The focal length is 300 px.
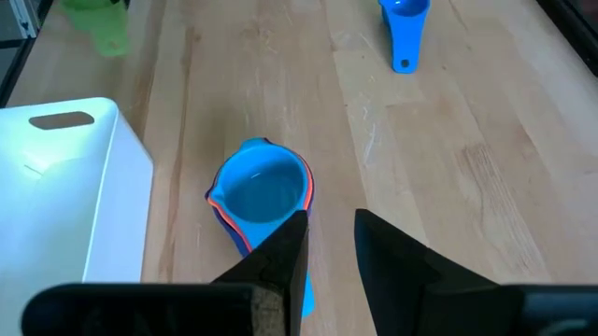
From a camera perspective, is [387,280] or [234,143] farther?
[234,143]

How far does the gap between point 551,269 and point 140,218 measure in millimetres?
373

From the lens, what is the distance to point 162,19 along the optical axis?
1.471ft

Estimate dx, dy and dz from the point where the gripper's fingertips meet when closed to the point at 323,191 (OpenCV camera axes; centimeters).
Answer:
(1.3, 0.3, 19.6)

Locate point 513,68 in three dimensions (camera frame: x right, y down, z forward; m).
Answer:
(0.264, -0.126, 0.370)

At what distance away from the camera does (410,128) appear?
33.6 cm

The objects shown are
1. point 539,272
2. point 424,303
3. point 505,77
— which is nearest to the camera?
point 424,303

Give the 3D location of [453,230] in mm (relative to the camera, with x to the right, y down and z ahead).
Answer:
(143, 56, 281)

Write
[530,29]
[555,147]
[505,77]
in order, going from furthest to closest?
[530,29]
[505,77]
[555,147]

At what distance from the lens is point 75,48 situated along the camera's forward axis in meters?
0.426

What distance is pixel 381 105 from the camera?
1.158 ft

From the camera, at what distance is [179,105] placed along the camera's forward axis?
36.7 cm

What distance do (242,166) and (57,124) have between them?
0.627ft

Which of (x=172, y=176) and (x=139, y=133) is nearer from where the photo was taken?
(x=172, y=176)

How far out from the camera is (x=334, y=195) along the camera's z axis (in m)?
0.303

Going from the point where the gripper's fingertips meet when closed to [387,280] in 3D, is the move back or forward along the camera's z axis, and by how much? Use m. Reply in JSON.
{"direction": "back", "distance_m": 0.035}

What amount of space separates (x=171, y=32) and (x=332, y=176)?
32.4cm

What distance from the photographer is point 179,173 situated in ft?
1.060

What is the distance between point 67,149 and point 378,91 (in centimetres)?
34.9

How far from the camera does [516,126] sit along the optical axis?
33.1cm

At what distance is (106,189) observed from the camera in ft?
0.756

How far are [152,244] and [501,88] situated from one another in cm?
42.1

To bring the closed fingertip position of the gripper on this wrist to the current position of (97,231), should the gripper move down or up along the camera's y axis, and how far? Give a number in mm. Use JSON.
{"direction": "down", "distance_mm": 25}

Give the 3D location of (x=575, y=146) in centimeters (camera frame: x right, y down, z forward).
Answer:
(28.9, -2.5, 31.5)

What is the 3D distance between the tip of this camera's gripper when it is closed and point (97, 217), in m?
0.191

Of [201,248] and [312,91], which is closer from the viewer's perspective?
[201,248]

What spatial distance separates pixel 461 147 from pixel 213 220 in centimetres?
26.8
